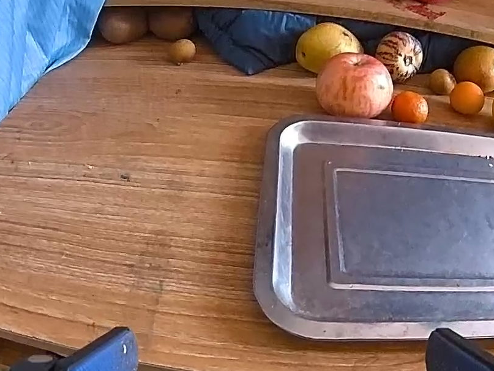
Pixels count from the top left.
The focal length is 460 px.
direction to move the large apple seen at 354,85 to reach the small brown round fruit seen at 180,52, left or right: left
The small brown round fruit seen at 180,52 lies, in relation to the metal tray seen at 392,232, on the left side of it in the image.
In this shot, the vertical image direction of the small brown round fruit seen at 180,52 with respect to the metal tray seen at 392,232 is up.
